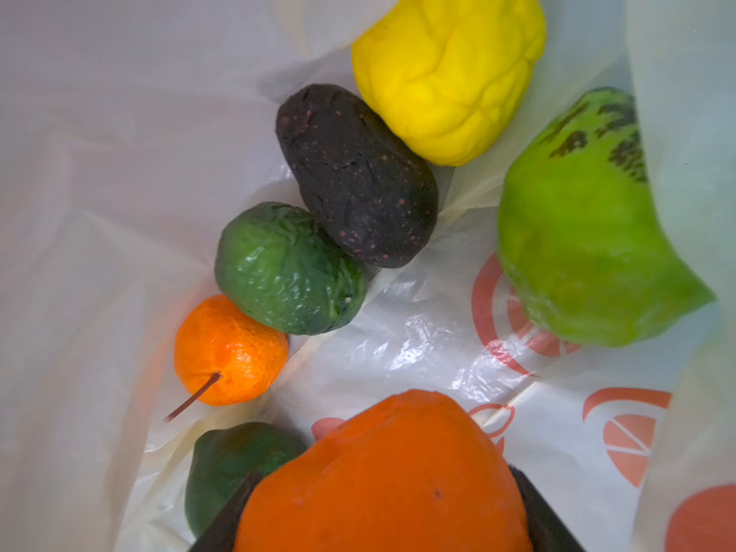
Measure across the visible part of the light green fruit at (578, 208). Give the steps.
Real span ≈ 7.4 cm
Edge pixels: (546, 128), (633, 342)
Span in the image = √((633 − 546)² + (342 − 128)²) = 231 px
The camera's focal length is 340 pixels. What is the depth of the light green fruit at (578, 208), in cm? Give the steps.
Depth = focal length × real span ÷ span in the image = 340 × 7.4 ÷ 231 = 10.9 cm
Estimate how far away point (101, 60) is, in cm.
25.8
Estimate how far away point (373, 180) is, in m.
0.129
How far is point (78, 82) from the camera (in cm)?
27.0
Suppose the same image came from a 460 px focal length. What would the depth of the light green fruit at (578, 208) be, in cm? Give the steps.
Depth = focal length × real span ÷ span in the image = 460 × 7.4 ÷ 231 = 14.7 cm
